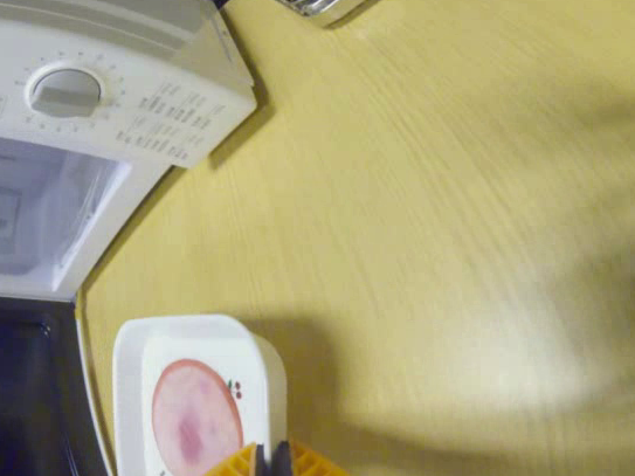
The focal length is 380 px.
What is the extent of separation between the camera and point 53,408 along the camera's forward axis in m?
0.315

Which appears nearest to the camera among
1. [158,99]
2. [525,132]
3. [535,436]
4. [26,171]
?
[535,436]

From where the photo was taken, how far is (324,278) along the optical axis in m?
0.189

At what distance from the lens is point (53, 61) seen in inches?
5.42

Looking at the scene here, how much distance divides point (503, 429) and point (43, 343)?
49.5 cm

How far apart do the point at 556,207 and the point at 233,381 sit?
0.168 m

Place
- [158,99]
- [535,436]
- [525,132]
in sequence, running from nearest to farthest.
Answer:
[535,436]
[525,132]
[158,99]

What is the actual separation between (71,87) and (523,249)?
22.9 centimetres

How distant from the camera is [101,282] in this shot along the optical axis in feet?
1.283

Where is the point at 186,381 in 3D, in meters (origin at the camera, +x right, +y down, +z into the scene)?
(-0.074, 0.093, 0.190)

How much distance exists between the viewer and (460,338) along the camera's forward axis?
0.446 ft

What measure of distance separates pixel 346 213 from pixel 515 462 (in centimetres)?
15.0

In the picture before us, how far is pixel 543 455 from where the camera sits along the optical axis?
9.9 cm

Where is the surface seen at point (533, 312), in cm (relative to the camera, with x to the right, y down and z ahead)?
(8.2, 2.7, 12.1)

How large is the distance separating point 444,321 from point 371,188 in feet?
0.263

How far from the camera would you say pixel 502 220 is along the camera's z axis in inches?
5.45

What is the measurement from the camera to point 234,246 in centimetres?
24.2

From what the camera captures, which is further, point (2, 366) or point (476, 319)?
point (2, 366)

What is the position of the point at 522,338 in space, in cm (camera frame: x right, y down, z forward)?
(7.8, 3.8, 12.0)

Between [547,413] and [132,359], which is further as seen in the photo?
[132,359]

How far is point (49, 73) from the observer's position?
0.467 feet

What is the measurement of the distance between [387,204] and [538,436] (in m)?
0.131
